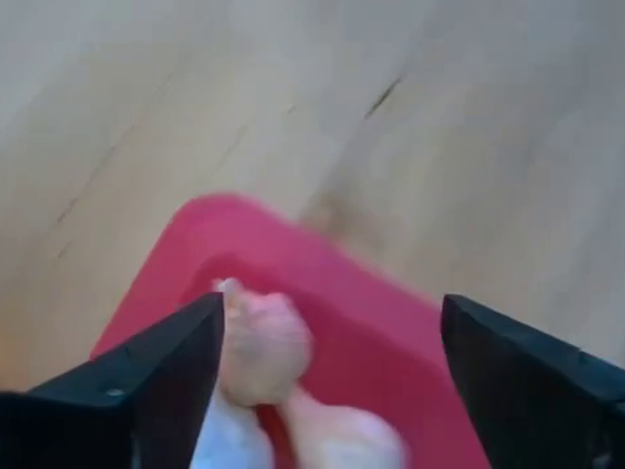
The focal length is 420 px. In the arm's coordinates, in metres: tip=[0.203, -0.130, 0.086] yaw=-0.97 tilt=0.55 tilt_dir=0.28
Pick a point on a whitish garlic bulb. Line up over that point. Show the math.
Whitish garlic bulb: pixel (261, 351)
Going straight down, the gripper lands at: (264, 311)
Gap right in the picture ≈ -0.007 m
Gap up in the picture ≈ -0.015 m
Picture right, in the arm's axes = (cos(yaw), sin(yaw)) = (cos(-0.97), sin(-0.97)) = (0.565, -0.825)
Picture up, in the arm's axes = (-sin(yaw), cos(yaw)) = (0.825, 0.565)
Move = gap right × picture right + gap up × picture up = -0.007 × (0.565, -0.825) + (-0.015) × (0.825, 0.565) = (-0.016, -0.003) m
Target = tip + move = (0.203, -0.130) + (-0.016, -0.003) = (0.187, -0.133) m
Length of the move = √((-0.016)² + (-0.003)²) = 0.016 m
Already lined up (within 0.02 m)? 0.016 < 0.02, so yes
